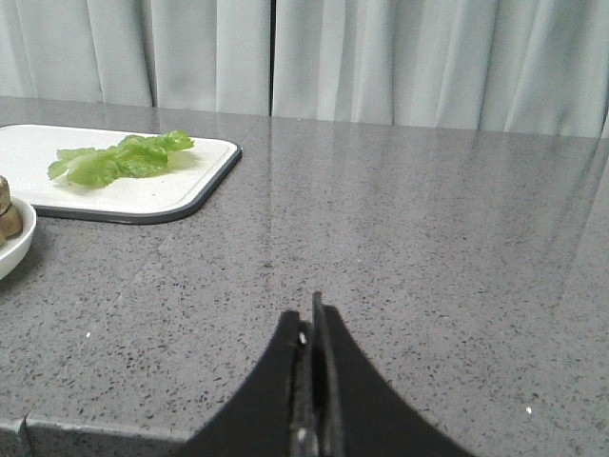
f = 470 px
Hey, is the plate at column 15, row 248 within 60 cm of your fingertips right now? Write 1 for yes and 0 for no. 1
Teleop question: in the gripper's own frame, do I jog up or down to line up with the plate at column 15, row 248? down
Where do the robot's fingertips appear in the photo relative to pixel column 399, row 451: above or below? above
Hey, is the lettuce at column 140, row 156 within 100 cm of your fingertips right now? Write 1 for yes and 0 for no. 1
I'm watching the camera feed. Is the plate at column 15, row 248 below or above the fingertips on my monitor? above
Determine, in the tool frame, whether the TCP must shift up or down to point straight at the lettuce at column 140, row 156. down
